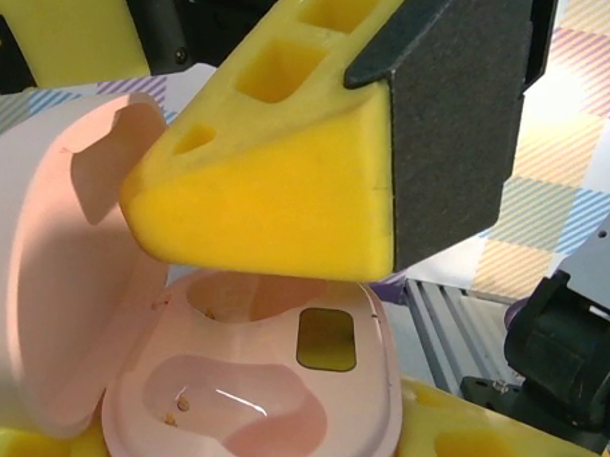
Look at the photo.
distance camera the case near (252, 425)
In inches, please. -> 2.6 in
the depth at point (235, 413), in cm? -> 6.8 cm
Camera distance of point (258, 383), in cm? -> 7.1 cm
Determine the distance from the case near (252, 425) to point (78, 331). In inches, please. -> 1.1 in
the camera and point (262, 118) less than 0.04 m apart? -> no
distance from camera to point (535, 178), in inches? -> 26.6 in
